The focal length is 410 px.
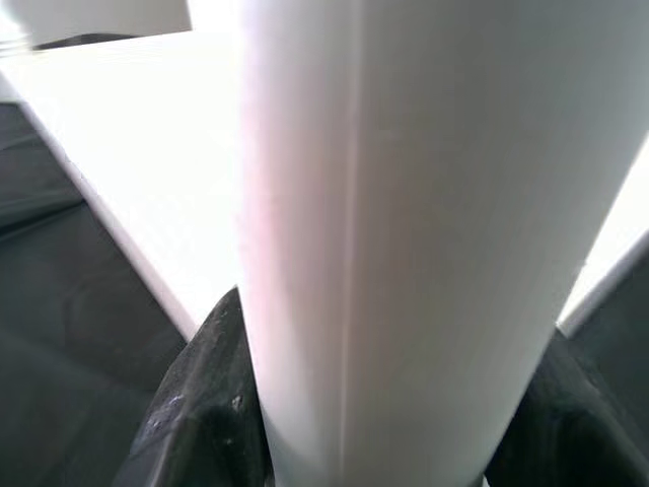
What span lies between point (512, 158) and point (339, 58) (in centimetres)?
2.2

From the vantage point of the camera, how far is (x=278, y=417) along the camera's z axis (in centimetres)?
6.0

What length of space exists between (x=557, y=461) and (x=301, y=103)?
59 millimetres

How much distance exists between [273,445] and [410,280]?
0.034 meters

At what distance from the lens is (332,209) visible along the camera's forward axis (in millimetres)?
51

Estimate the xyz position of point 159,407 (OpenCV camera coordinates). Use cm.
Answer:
(-2.3, 2.3, 5.7)

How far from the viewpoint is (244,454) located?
0.057 m

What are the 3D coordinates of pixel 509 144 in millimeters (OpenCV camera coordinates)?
(20, -10, 45)

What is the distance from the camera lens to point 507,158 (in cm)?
4.5

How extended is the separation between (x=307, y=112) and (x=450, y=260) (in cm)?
2.5

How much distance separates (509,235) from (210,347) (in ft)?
0.150

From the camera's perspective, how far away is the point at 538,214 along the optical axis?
0.164 ft

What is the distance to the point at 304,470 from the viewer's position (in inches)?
2.38

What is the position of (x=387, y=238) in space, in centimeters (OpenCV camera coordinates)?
(0.8, 0.0, 5.1)

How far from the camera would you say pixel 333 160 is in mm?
48

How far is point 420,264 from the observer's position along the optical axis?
0.052 metres

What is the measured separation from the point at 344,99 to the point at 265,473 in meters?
0.055

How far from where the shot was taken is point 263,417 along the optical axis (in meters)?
0.063
